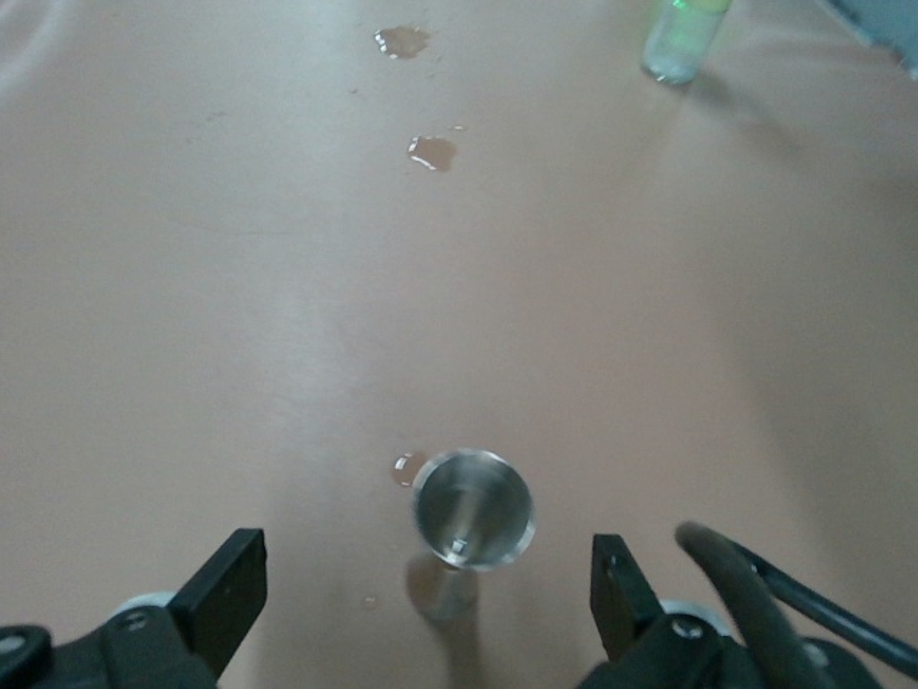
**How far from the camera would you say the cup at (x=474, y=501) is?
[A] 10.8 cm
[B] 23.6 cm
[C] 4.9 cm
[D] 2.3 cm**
B

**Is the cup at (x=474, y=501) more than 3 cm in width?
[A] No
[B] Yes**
B

